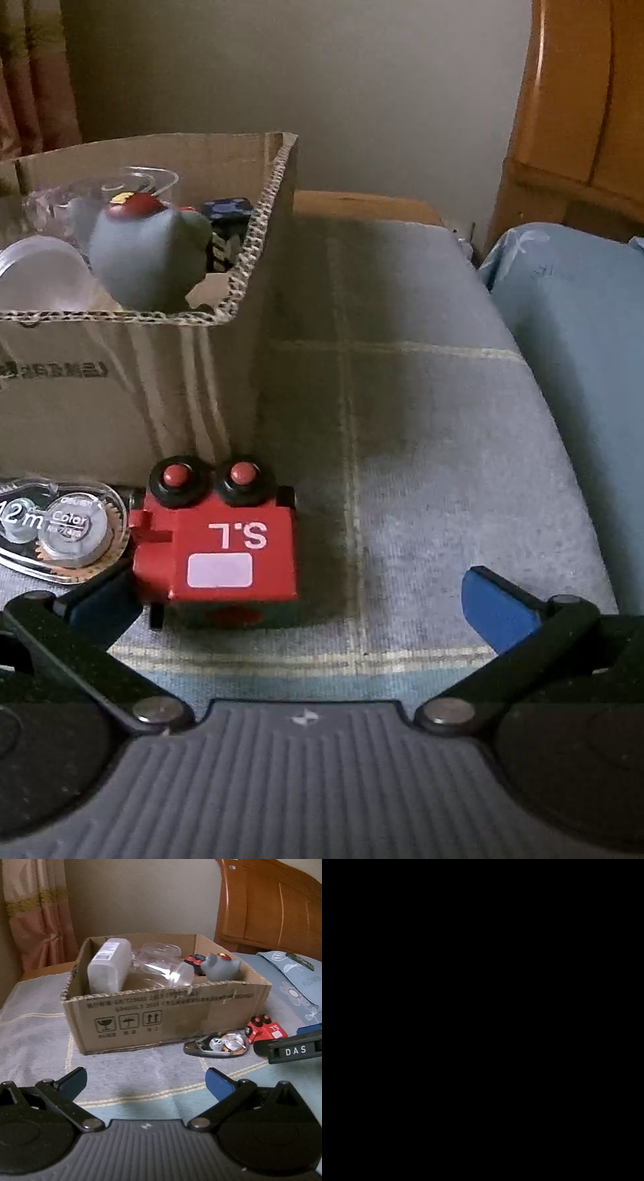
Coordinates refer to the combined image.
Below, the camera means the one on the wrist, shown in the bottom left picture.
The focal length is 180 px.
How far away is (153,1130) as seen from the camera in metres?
0.052

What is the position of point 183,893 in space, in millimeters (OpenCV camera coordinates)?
(125, -643, 778)

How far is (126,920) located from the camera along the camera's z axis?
2.688 ft

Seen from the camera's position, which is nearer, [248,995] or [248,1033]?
[248,995]

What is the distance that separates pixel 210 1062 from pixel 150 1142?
175mm

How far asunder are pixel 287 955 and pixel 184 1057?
82.3cm

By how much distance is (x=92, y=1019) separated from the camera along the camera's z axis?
17.1 centimetres

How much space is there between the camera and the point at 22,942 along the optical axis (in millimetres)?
490

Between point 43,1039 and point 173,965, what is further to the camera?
point 173,965

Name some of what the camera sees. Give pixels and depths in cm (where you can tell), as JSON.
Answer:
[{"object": "grey toy", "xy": [222, 968], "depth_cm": 24.1}, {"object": "clear correction-tape dispenser", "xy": [220, 1045]}, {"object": "cardboard box", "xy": [173, 1017], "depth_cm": 20.0}, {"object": "pink curtain", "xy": [37, 913], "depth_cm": 43.4}, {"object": "white bottle", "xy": [109, 970], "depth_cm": 21.9}, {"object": "grey-blue checked blanket", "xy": [24, 1037], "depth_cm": 20.7}]

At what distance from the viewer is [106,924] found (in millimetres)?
807

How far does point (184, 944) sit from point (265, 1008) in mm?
227

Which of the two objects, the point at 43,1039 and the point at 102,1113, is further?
the point at 43,1039

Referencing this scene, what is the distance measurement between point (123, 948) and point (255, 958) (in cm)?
77.2

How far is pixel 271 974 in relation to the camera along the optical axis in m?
0.686

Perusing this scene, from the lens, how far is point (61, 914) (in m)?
0.548

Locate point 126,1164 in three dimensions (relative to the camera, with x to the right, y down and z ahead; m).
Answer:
(-0.008, 0.037, 0.037)

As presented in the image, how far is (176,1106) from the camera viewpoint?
6.49 inches
